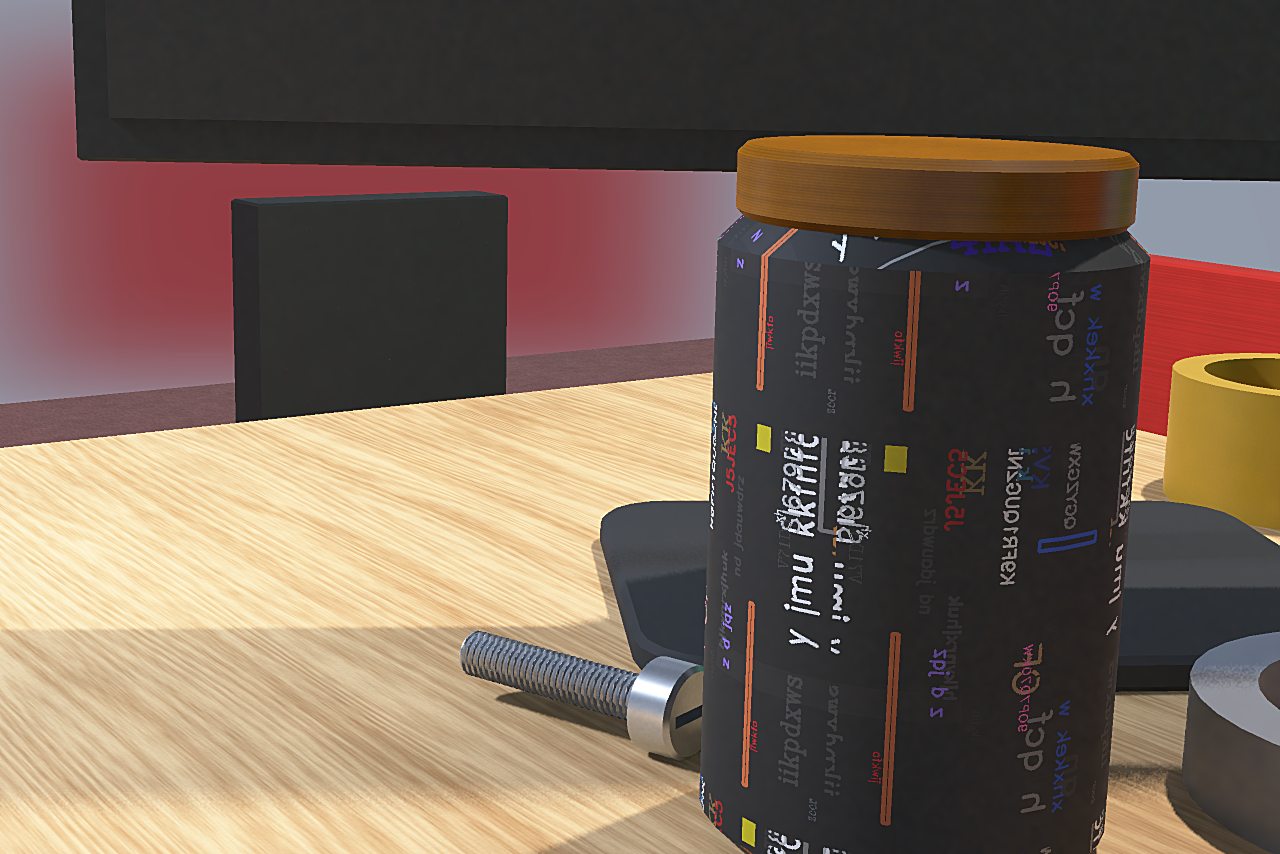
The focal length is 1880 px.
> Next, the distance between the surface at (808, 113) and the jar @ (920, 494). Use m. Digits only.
0.21
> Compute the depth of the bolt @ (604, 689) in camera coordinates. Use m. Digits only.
0.45
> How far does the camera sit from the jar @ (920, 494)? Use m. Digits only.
0.35
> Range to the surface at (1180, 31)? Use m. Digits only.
0.54
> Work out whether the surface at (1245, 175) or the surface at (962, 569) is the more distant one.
surface at (1245, 175)
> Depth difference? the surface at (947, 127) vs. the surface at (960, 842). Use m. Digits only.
0.18
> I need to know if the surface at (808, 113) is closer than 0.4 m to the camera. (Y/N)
N
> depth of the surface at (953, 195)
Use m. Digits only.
0.34
